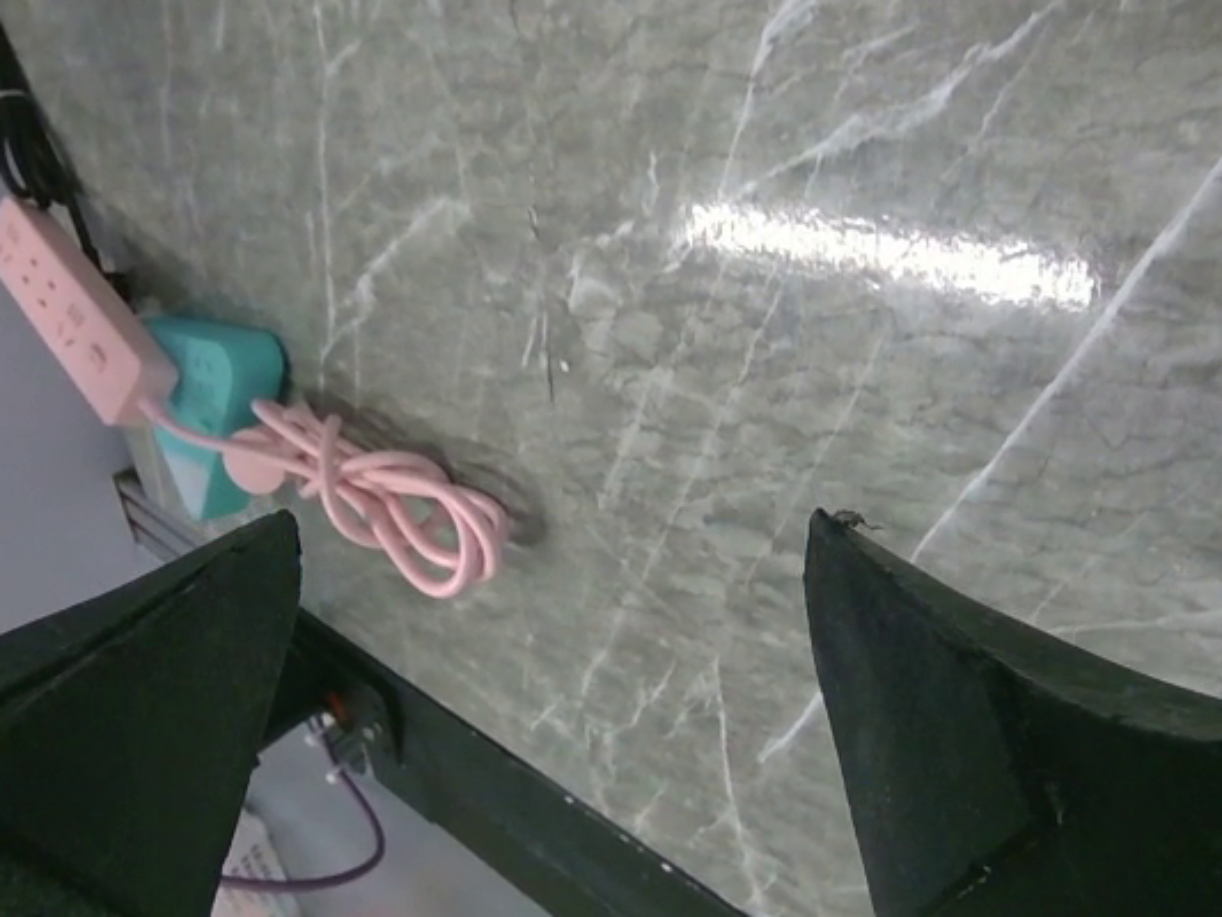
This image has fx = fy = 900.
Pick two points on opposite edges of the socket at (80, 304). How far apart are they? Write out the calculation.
Actual size ~ 5.1 cm
Endpoints: (42, 336), (106, 284)
Size in the image = sqrt((106 - 42)**2 + (336 - 284)**2) = 82 px
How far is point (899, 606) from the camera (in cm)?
10.2
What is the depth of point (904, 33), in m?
0.211
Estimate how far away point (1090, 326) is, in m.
0.210
